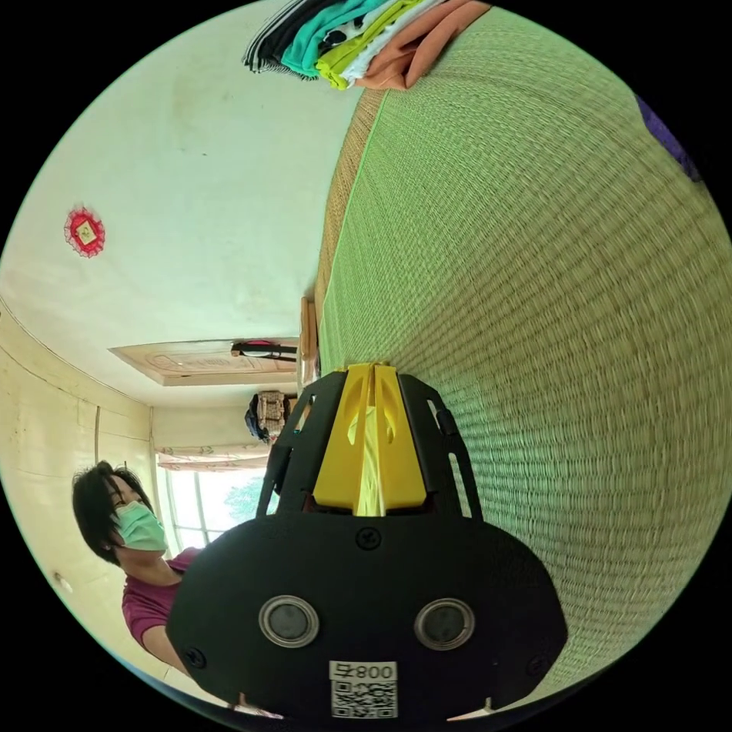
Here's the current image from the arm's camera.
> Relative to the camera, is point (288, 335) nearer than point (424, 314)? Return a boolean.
False
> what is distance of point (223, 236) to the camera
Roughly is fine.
59 centimetres.
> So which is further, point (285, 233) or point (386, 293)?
Point (285, 233).
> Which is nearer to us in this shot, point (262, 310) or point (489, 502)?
Point (489, 502).
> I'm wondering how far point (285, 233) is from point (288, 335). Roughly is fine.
76 centimetres.
